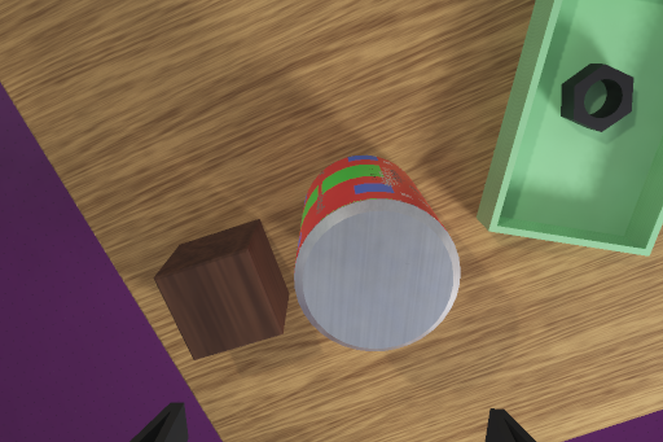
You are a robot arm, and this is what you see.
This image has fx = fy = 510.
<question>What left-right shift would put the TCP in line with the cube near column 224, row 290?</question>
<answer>Left by 2.5 in</answer>
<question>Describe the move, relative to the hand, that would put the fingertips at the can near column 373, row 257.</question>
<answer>Right by 0.6 in / up by 0.5 in / forward by 3.5 in</answer>
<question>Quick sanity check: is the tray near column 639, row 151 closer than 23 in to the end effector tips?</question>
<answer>Yes</answer>
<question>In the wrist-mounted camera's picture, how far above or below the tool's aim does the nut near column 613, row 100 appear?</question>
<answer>Up by 2.6 in</answer>
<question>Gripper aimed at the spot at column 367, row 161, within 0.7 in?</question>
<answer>No</answer>
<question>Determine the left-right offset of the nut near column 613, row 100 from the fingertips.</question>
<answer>Right by 6.2 in</answer>
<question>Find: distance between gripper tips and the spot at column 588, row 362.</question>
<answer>11.5 in</answer>
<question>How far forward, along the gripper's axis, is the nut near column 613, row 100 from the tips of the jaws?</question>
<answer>7.6 in</answer>
